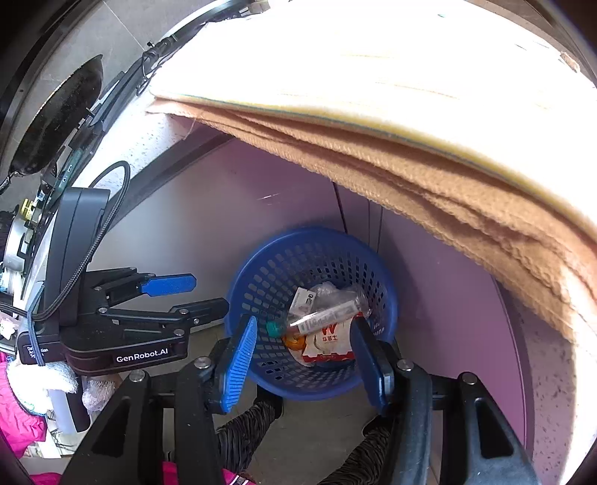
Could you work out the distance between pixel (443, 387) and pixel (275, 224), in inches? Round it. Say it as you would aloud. Twelve inches
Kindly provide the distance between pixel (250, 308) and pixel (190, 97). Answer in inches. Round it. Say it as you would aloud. Twelve inches
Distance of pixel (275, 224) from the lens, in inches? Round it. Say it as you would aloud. Thirteen inches
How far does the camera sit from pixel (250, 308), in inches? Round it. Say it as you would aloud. Fourteen inches
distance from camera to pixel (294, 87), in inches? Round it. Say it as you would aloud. Three inches
